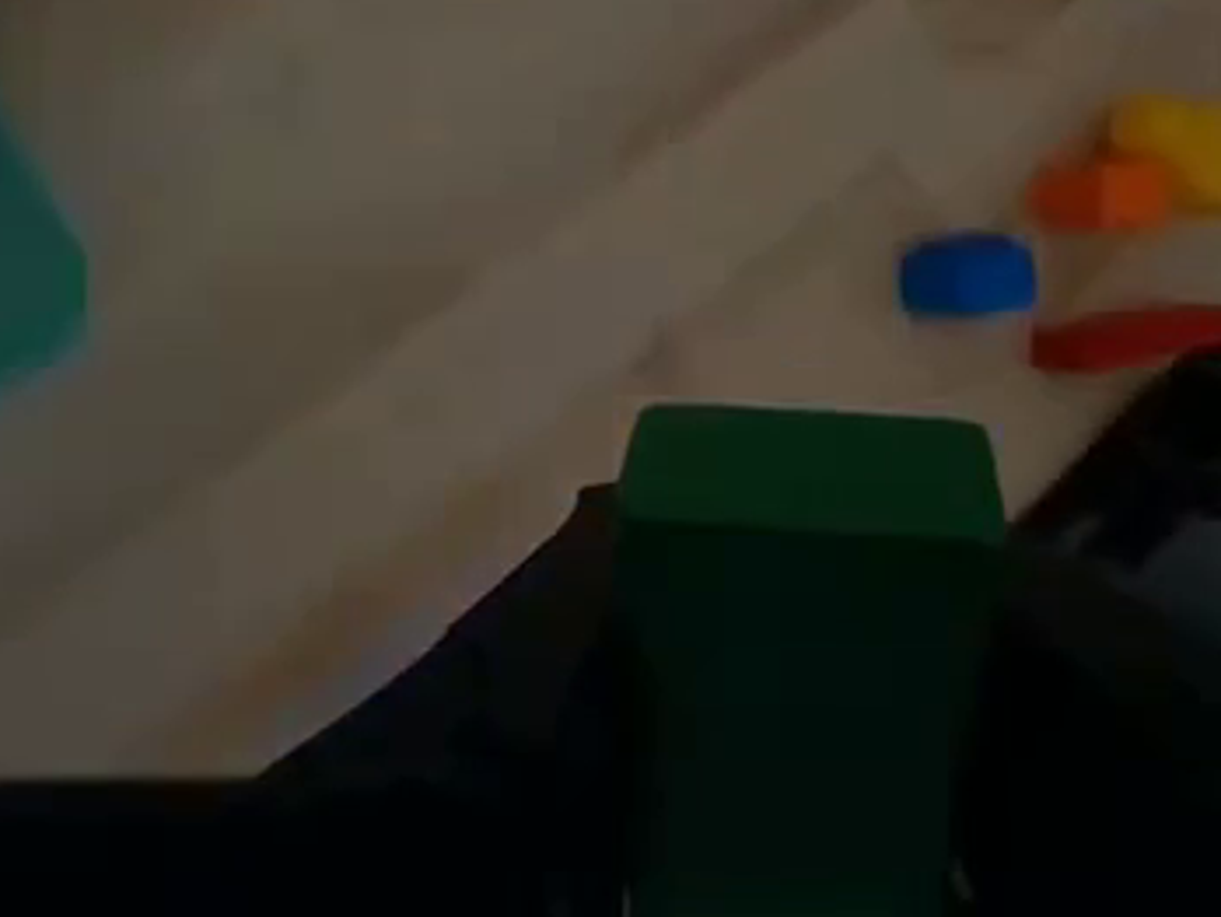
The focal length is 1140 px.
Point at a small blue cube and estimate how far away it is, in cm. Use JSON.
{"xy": [967, 271], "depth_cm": 36.6}
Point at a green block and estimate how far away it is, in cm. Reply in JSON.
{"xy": [813, 519], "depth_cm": 7.5}
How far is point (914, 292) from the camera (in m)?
0.385
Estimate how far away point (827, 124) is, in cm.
37.2
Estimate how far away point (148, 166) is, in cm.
28.7
